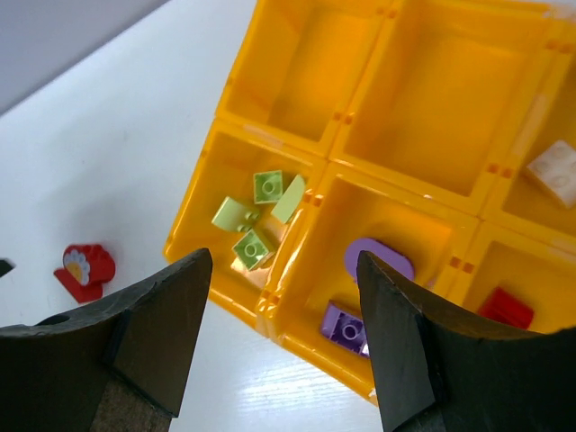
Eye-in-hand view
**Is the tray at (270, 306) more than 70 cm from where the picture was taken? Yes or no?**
No.

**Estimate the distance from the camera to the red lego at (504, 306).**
28.6 cm.

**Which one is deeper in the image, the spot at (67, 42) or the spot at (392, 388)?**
The spot at (67, 42).

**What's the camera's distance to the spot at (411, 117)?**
33.5 cm.

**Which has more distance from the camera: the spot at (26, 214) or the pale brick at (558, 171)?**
The spot at (26, 214).

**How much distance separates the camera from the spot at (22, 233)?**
53.2 cm.

